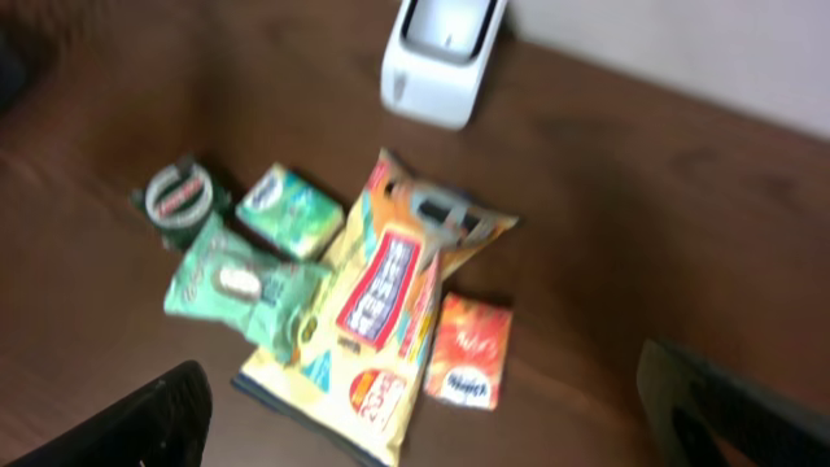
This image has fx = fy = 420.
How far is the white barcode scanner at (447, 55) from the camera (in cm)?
36.9
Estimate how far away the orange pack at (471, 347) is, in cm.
30.5
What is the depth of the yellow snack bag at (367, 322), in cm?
31.1
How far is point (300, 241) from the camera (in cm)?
33.7
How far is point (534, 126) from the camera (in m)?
0.419
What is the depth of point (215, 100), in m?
0.415
